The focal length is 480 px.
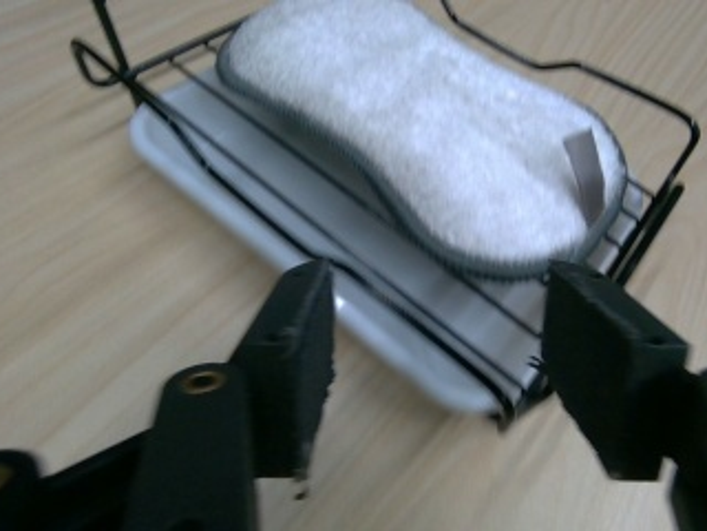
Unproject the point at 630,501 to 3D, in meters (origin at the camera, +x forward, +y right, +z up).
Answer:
(0.152, 0.093, -0.079)

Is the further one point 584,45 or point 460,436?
point 584,45

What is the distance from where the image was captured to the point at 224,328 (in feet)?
0.59

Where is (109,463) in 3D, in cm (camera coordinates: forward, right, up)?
(6.3, -3.1, -2.5)

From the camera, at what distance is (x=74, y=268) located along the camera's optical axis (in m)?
0.19

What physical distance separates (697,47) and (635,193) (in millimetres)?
173

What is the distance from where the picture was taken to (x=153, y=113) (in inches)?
8.26

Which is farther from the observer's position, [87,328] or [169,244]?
[169,244]

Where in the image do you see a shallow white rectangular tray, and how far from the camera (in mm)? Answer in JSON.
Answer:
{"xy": [182, 164], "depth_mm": 193}

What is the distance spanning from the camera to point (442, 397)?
0.15 m

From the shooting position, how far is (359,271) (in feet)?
0.62

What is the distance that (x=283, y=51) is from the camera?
0.19 metres

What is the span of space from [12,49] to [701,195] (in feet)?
1.18

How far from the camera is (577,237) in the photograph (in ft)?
0.52

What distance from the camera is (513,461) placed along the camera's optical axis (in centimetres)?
15.7

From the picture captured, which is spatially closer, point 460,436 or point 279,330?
point 279,330

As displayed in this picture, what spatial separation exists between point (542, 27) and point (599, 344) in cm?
29.9

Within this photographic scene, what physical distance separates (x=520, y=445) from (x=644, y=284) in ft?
0.32
